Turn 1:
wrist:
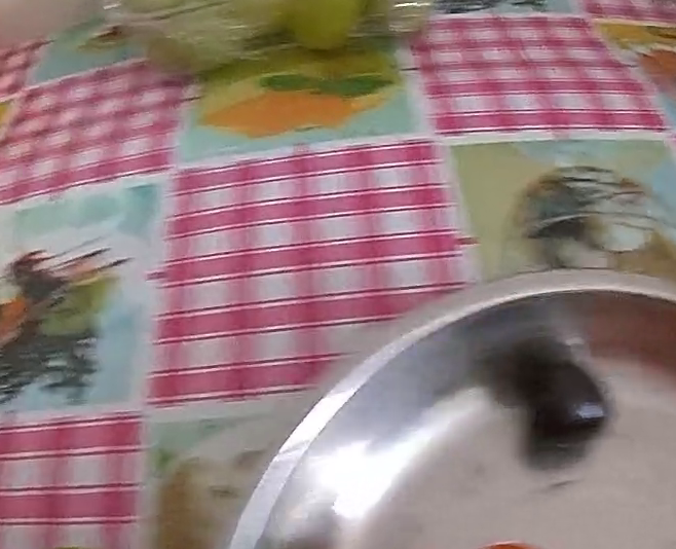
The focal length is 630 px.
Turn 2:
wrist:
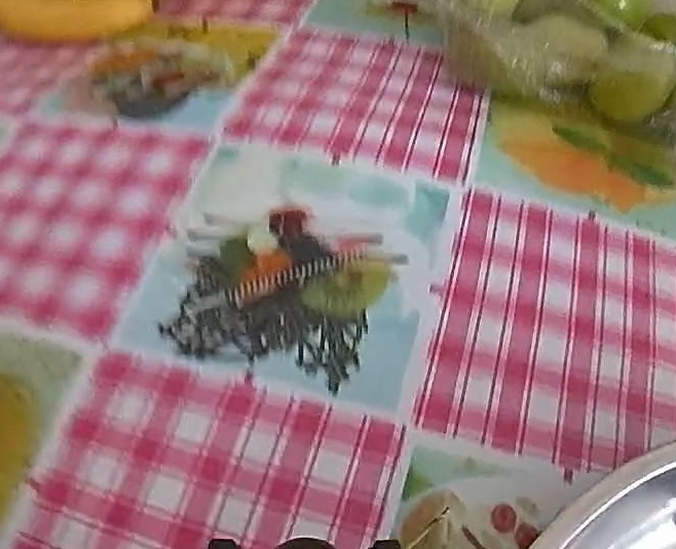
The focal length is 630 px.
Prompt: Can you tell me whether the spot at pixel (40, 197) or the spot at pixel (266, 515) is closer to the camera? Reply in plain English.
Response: The nearer one is the spot at pixel (266, 515).

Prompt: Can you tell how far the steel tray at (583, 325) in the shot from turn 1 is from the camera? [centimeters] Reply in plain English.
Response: Estimated at 19.6 centimeters.

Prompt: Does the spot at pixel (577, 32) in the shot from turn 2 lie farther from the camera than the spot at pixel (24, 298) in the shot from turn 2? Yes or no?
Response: yes

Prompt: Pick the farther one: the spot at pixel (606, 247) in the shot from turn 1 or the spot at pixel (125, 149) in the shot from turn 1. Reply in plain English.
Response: My answer is the spot at pixel (125, 149) in the shot from turn 1.

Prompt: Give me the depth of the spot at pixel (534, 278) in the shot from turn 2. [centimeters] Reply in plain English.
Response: That's 25.8 centimeters.

